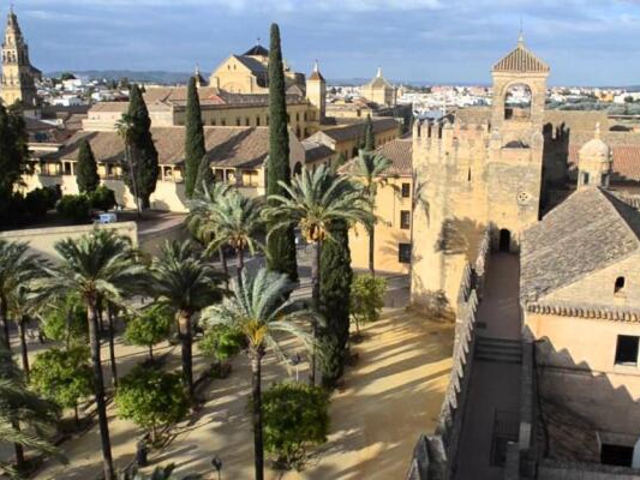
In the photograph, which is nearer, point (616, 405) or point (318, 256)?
point (616, 405)

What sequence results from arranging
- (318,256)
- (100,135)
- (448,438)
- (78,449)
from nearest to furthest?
(448,438)
(78,449)
(318,256)
(100,135)

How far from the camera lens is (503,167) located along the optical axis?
3194cm

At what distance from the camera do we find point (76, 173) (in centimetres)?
5394

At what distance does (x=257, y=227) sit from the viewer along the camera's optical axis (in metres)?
32.6

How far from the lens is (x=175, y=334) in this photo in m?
33.1

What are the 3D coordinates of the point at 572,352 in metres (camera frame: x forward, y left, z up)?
(20.62, -7.42, -3.31)

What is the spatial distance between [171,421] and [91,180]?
31.2 meters

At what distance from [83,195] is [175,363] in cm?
1992

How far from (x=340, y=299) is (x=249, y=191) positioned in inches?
982

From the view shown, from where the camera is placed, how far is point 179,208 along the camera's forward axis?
175ft

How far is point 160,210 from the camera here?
177 feet

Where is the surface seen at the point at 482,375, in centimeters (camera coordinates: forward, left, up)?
(2225, -516, -430)

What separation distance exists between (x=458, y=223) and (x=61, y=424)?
1965cm

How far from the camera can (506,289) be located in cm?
2812

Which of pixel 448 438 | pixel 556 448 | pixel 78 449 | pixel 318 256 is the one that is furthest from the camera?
pixel 318 256

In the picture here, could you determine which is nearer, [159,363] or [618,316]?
[618,316]

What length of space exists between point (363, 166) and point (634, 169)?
18440mm

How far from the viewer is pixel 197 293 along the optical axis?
2621 centimetres

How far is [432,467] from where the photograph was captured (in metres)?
14.7

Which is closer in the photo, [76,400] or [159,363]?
[76,400]

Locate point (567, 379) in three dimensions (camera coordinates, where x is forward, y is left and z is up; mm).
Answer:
(20902, -7382, -4177)

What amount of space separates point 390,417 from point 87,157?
110 feet
